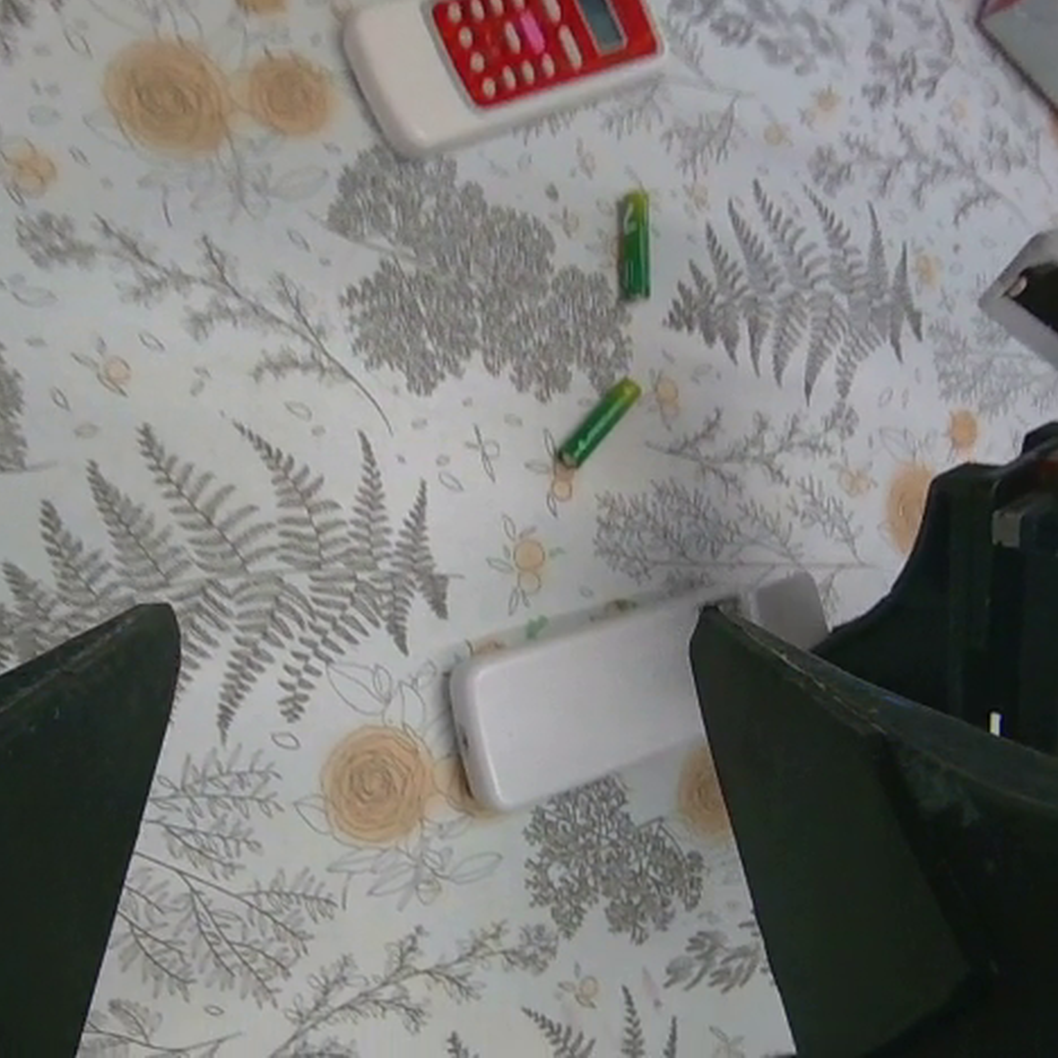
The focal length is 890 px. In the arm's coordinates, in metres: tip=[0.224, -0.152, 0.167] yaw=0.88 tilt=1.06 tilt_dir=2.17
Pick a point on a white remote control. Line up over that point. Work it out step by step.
White remote control: pixel (457, 68)
Going straight down, the gripper lands at: (231, 629)
Gap right in the picture ~ 0.067 m
Gap up in the picture ~ 0.198 m
Picture right, in the arm's axes = (cos(yaw), sin(yaw)) = (cos(0.88), sin(0.88)) = (0.637, 0.771)
Picture up, in the arm's axes = (-sin(yaw), cos(yaw)) = (-0.771, 0.637)
Move = gap right * picture right + gap up * picture up = 0.067 * (0.637, 0.771) + 0.198 * (-0.771, 0.637) = (-0.110, 0.178) m
Goal = tip + move = (0.224, -0.152) + (-0.110, 0.178) = (0.114, 0.026) m
Length of the move = sqrt((-0.110)**2 + 0.178**2) = 0.209 m
Lined up already (within 0.02 m)? 0.209 >= 0.02, so no
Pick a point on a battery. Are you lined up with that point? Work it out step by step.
Battery: pixel (634, 256)
Going straight down, the gripper lands at: (231, 629)
Gap right in the picture ~ 0.151 m
Gap up in the picture ~ 0.148 m
Picture right, in the arm's axes = (cos(yaw), sin(yaw)) = (cos(0.88), sin(0.88)) = (0.637, 0.771)
Picture up, in the arm's axes = (-sin(yaw), cos(yaw)) = (-0.771, 0.637)
Move = gap right * picture right + gap up * picture up = 0.151 * (0.637, 0.771) + 0.148 * (-0.771, 0.637) = (-0.018, 0.211) m
Goal = tip + move = (0.224, -0.152) + (-0.018, 0.211) = (0.206, 0.059) m
Length of the move = sqrt((-0.018)**2 + 0.211**2) = 0.212 m
Lined up (within 0.02 m)? 0.212 >= 0.02, so no
